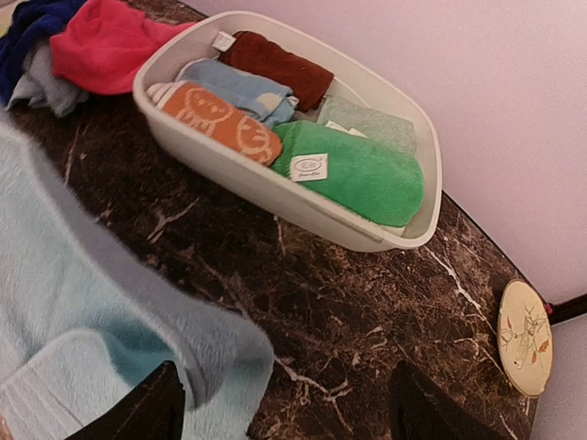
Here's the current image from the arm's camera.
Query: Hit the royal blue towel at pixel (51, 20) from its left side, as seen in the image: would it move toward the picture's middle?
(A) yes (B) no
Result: A
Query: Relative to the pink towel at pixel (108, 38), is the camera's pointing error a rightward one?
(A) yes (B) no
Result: A
